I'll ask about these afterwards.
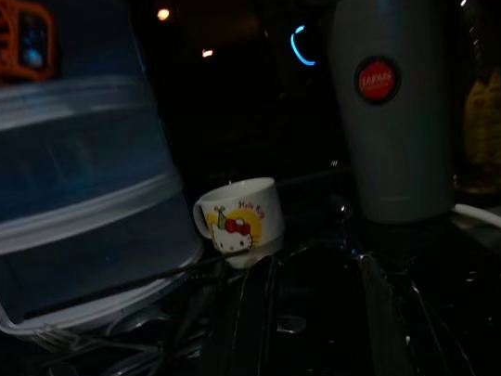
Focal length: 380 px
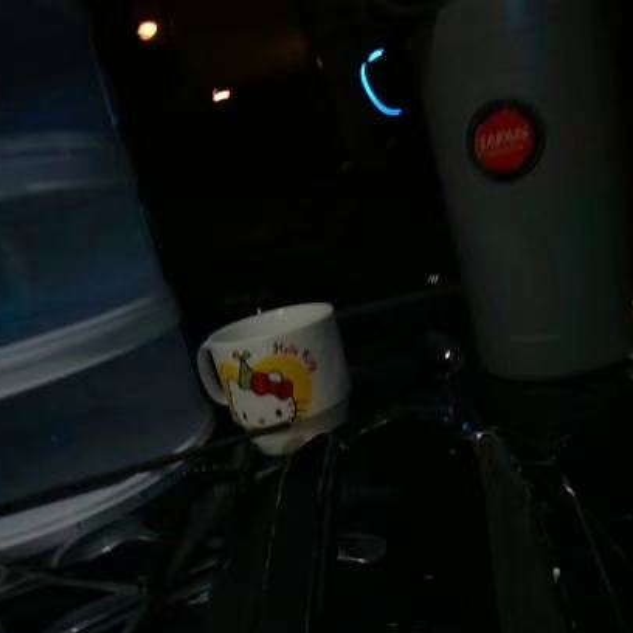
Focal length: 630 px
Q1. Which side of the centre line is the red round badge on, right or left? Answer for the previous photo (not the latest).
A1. Right.

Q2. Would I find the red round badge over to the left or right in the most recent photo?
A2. Right.

